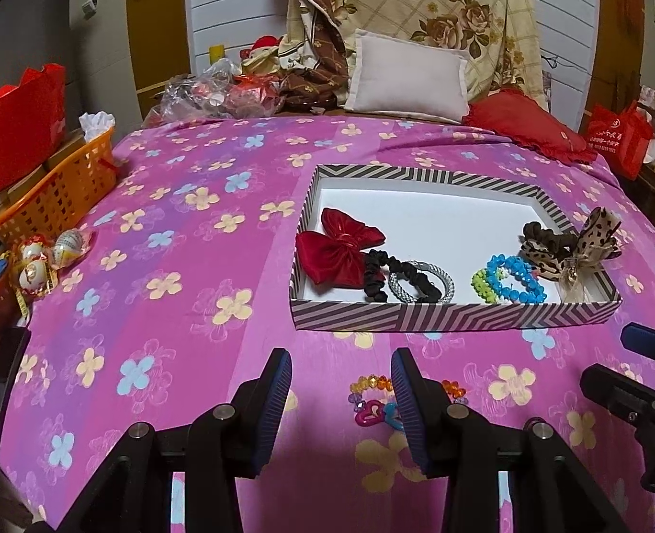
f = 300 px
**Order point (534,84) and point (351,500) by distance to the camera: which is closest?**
In the depth comparison of point (534,84) and point (351,500), the closer one is point (351,500).

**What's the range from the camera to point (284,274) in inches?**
Measured from the camera, point (284,274) is 11 in away.

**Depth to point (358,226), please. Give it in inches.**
Seen from the camera, point (358,226) lies at a depth of 12 in.

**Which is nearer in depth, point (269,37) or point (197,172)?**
Of point (269,37) and point (197,172), the shallower in depth is point (197,172).

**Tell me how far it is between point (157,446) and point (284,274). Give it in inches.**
The actual distance between point (157,446) and point (284,274) is close to 8 in.

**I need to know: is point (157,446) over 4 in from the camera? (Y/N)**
N

